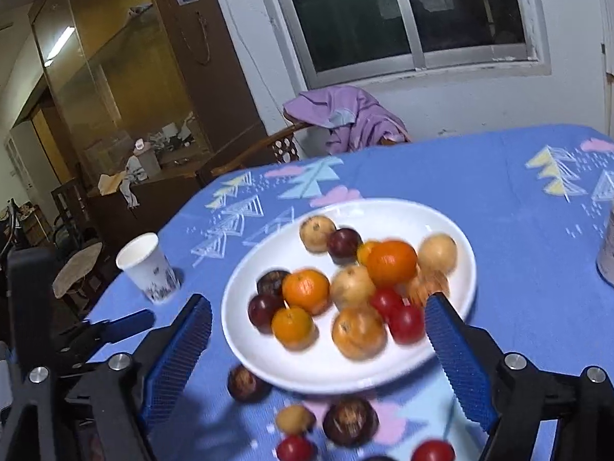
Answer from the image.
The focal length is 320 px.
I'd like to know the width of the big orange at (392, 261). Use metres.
I'd say 0.046m.

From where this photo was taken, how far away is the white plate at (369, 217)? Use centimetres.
Around 39.4cm.

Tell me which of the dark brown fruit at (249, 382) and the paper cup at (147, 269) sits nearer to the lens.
The nearer one is the dark brown fruit.

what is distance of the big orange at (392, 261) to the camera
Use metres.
Estimated at 0.265m.

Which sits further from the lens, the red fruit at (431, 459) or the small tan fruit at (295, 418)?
It's the small tan fruit.

